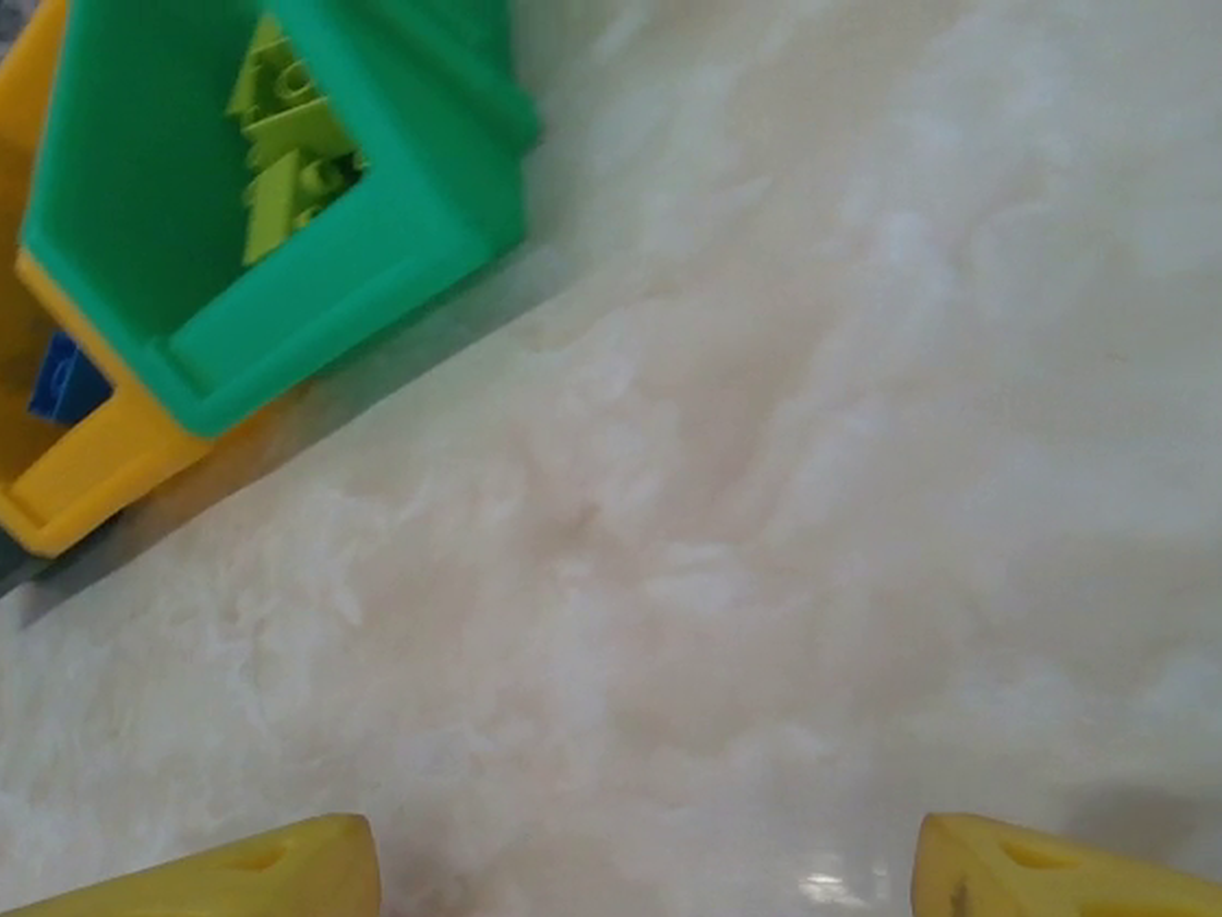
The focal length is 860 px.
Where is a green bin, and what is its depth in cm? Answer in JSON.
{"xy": [413, 230], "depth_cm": 18.9}
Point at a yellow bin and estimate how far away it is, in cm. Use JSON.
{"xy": [31, 468], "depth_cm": 29.8}
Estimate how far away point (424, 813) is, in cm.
20.0
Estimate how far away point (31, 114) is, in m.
0.334
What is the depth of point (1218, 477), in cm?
11.5
